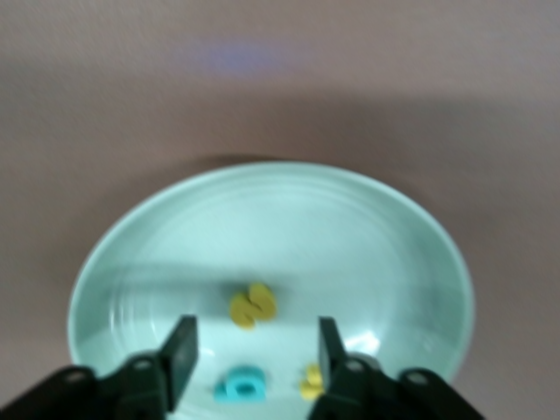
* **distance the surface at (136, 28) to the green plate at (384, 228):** 13.8 cm
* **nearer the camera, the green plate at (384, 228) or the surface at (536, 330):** the green plate at (384, 228)
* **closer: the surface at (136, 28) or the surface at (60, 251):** the surface at (136, 28)
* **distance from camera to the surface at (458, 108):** 15.2 cm
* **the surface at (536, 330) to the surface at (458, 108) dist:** 15.6 cm
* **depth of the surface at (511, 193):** 17.1 cm
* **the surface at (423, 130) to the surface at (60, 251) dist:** 18.5 cm
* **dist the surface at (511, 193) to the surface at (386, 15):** 10.8 cm
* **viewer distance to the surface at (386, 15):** 13.5 cm
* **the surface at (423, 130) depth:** 15.5 cm
